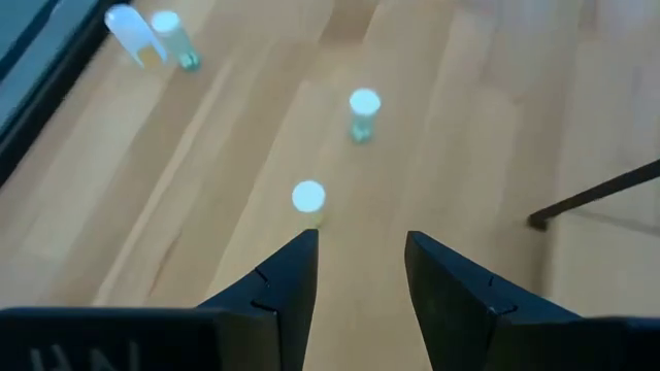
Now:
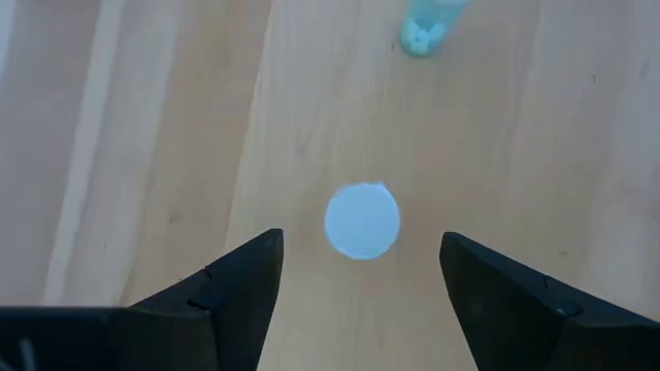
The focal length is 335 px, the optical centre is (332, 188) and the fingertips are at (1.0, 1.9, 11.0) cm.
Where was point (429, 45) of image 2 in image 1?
[362, 137]
